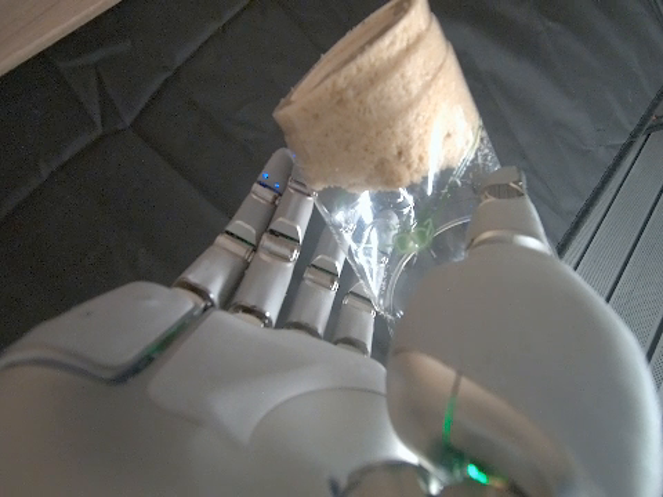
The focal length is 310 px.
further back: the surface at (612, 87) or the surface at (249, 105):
the surface at (612, 87)
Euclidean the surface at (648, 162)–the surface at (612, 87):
49.5 inches
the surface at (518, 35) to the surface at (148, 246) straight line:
32.9 inches
